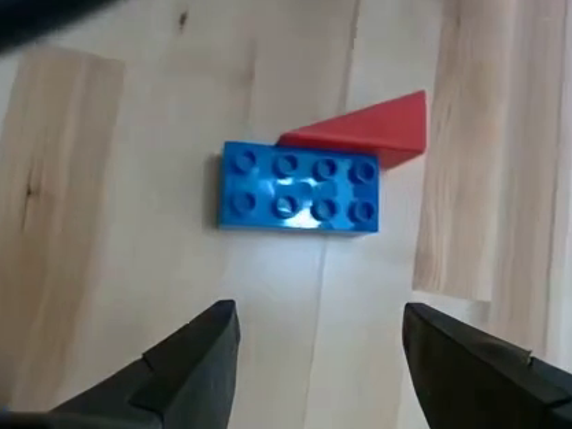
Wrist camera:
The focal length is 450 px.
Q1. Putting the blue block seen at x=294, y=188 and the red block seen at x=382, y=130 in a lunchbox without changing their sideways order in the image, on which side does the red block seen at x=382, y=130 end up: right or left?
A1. Right

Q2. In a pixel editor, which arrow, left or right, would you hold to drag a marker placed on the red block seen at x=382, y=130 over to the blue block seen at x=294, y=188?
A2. Left

